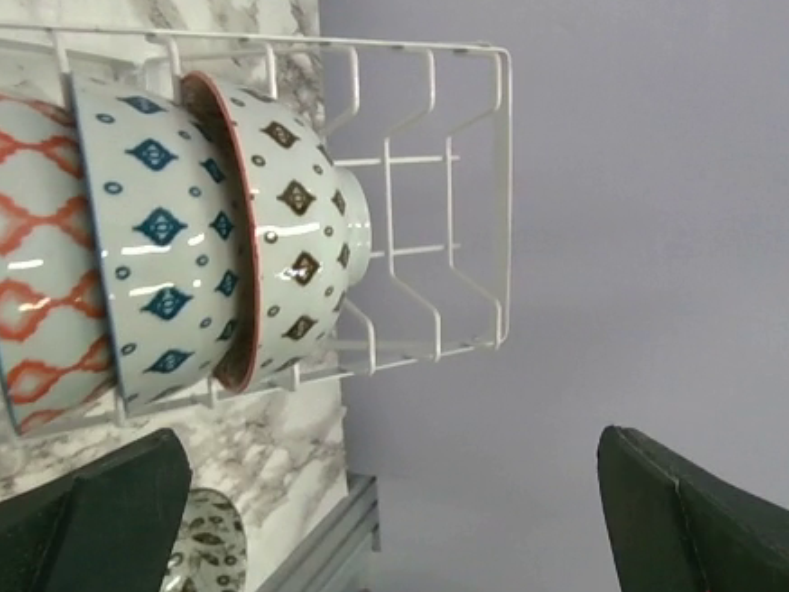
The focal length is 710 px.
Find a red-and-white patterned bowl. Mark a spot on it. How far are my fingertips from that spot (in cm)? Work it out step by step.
Where the fingertips would meet: pixel (391, 442), depth ≈ 14.9 cm
Red-and-white patterned bowl: pixel (15, 145), depth ≈ 19.1 cm
Ahead = object depth - fingertip depth = 19.1 - 14.9 = 4.2 cm
Right of the fingertips ≈ -10.5 cm
Down from the fingertips ≈ -7.6 cm
Straight-line distance = √(ahead² + right² + down²) = √(4.2² + (-10.5)² + (-7.6)²) = 13.6 cm
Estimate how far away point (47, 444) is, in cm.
35.7
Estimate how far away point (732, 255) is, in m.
0.575
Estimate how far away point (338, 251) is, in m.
0.242
